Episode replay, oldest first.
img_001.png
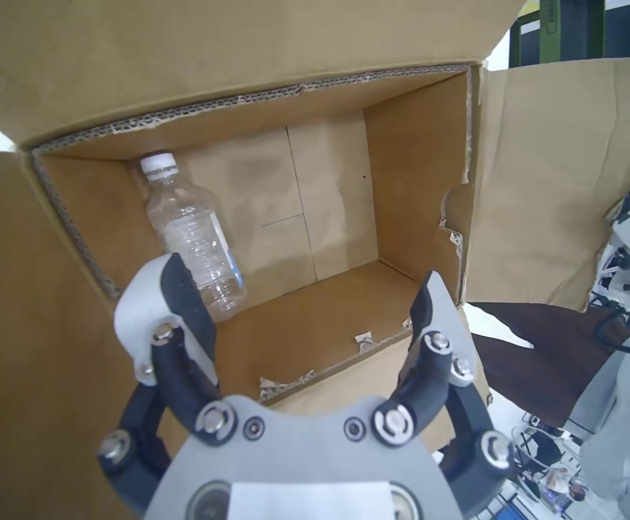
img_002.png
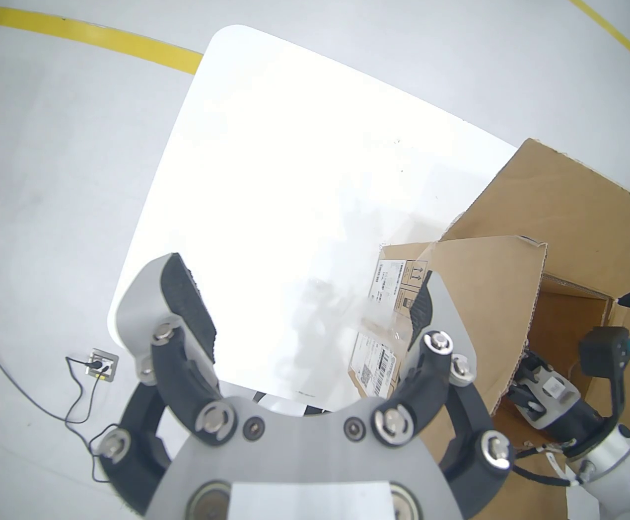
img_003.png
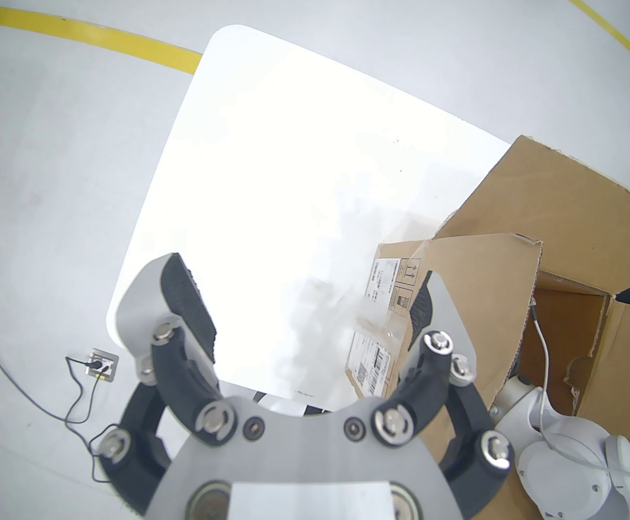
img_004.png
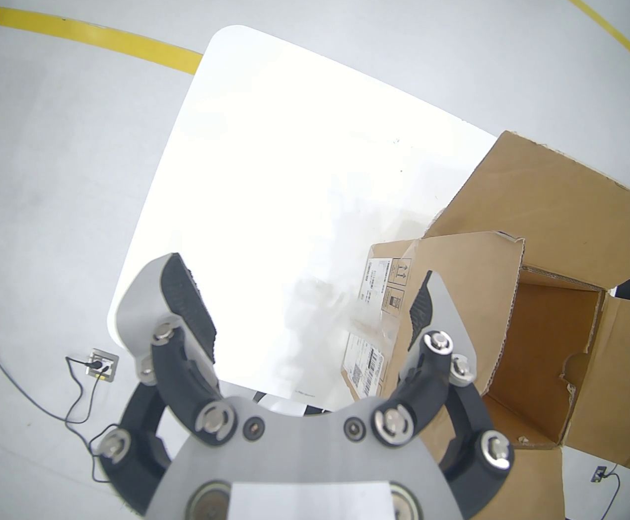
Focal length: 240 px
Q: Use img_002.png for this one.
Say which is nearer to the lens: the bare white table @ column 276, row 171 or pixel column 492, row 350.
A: pixel column 492, row 350
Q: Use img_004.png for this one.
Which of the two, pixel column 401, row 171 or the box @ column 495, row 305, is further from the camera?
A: pixel column 401, row 171
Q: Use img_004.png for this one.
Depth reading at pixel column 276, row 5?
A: 97.8 cm
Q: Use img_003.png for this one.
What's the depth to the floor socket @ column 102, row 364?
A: 91.7 cm
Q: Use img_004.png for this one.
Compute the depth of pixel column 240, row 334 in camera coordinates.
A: 40.3 cm
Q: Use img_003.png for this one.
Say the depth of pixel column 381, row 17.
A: 104.5 cm
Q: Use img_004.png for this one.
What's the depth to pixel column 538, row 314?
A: 41.2 cm
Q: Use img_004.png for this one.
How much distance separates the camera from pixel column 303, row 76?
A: 40.7 cm
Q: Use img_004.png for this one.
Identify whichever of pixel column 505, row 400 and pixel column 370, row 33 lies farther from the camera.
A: pixel column 370, row 33
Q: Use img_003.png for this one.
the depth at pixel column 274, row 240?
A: 40.7 cm
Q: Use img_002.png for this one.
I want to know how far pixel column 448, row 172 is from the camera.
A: 44.6 cm
